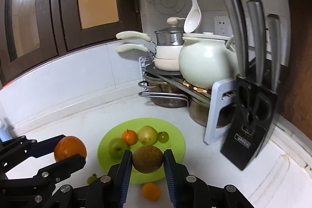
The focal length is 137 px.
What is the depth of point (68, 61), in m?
0.445
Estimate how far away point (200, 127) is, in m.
0.388
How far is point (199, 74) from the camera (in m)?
0.275
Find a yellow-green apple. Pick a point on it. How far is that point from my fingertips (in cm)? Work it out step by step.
Where the fingertips would meet: at (148, 154), depth: about 12.9 cm
Yellow-green apple: at (147, 134), depth: about 32.7 cm
Ahead = object depth - fingertip depth = 32.7 - 12.9 = 19.8 cm
Right of the fingertips: about -0.2 cm
Down from the fingertips: about 0.6 cm
Total distance = sqrt(ahead^2 + right^2 + down^2) = sqrt(19.8^2 + (-0.2)^2 + 0.6^2) = 19.8 cm
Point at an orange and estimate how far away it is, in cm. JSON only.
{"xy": [70, 148], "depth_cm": 12.7}
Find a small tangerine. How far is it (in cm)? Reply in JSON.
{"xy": [129, 136], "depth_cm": 34.3}
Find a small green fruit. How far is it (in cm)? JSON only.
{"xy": [162, 137], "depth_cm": 34.0}
